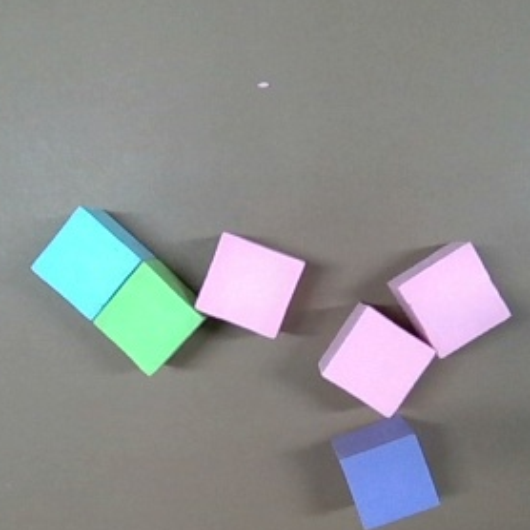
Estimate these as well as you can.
- To centre the blue block located at x=90, y=254 by extending the frame, which side should I extend, right or left?
- Left
- If I want to set a napkin beside the blue block located at x=90, y=254 on the side facing the pale pink block located at x=374, y=359, which side of the blue block located at x=90, y=254 is that in the image, left or right?
- Right
